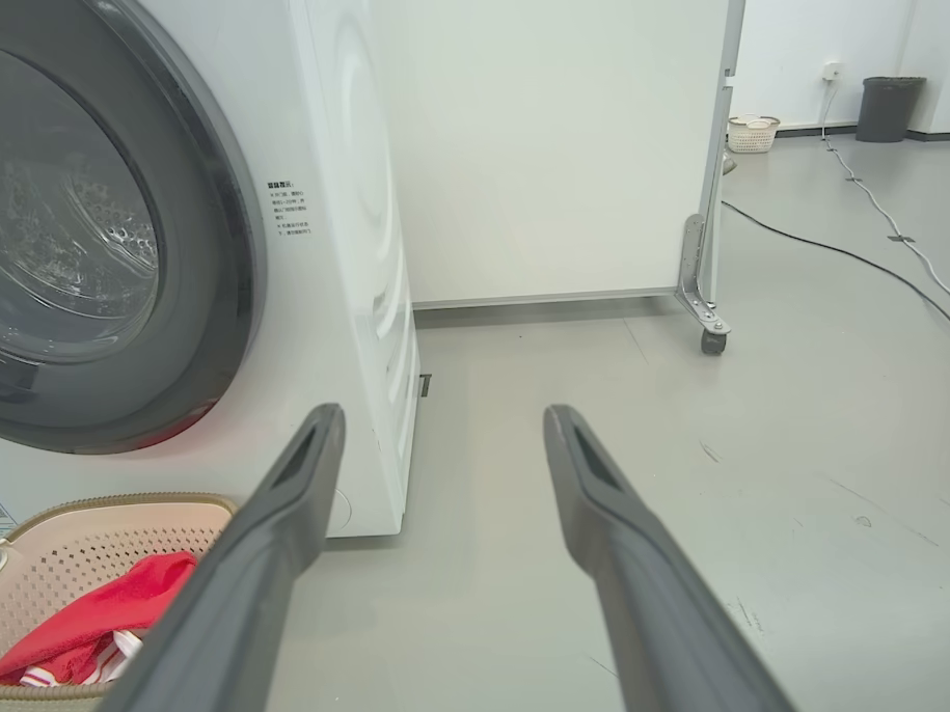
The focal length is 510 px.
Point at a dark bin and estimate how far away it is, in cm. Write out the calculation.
Location: (892, 94)
Opposite edges: (861, 104), (912, 112)
Size in pixels = sqrt((912 - 861)^2 + (112 - 104)^2) = 52 px
True size: about 20.8 cm
Depth = focal length * true size / size in pixels = 510 * 20.8 / 52 = 204.0 cm
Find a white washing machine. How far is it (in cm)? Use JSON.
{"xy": [79, 200], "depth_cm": 44.5}
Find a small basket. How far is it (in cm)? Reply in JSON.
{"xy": [79, 543], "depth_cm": 58.0}
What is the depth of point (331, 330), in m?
0.465
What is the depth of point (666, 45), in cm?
78.4
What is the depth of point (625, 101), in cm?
83.1
